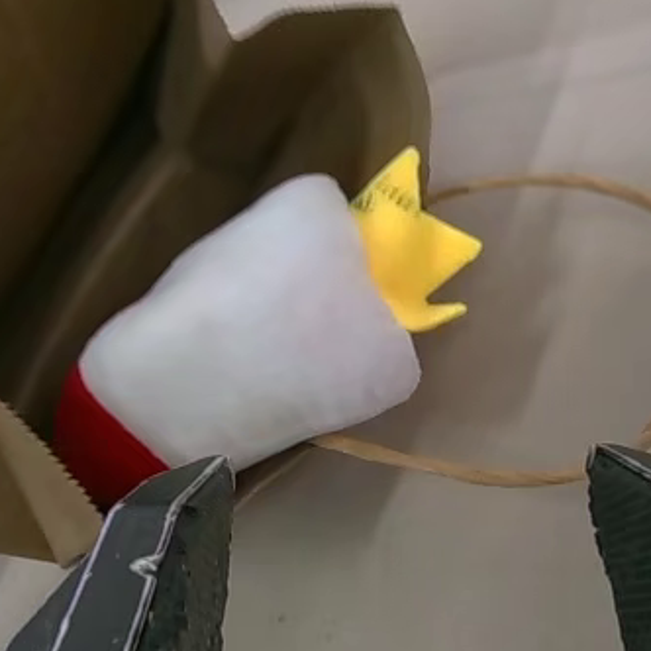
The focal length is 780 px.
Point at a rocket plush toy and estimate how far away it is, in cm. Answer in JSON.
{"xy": [267, 344], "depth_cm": 19.2}
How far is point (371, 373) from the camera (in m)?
0.192
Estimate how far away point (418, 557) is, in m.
0.189
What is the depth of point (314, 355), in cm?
19.1
